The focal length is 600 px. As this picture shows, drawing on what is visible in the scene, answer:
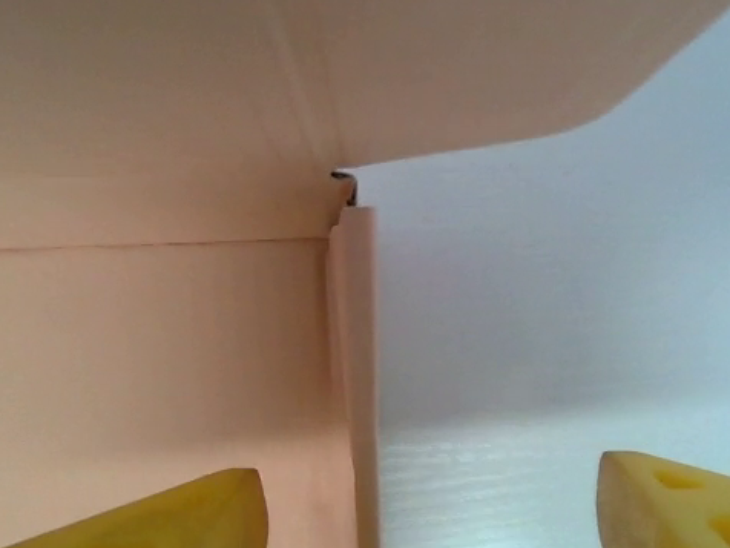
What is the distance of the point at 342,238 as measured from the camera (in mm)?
131

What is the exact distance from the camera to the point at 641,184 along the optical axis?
134mm

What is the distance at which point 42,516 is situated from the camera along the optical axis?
136 mm

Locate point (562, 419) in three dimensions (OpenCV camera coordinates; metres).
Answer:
(0.045, 0.033, 0.134)

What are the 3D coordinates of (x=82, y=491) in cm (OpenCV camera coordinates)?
(-6.1, 4.7, 13.6)

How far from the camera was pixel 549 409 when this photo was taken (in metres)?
0.134

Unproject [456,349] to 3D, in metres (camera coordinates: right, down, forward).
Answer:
(0.021, 0.017, 0.134)

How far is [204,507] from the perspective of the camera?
81 mm

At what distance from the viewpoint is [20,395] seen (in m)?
0.136

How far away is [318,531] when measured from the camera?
0.135 meters

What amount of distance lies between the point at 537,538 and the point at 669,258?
71 mm

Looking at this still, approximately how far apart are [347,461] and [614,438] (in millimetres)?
61

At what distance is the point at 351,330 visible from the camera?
13.4cm

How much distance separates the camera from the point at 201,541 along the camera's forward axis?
2.94 inches

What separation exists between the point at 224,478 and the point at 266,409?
0.046 meters

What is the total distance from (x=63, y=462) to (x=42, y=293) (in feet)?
0.121

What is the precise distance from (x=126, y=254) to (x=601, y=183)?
0.108 metres

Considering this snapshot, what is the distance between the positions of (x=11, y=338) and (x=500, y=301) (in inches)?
4.24
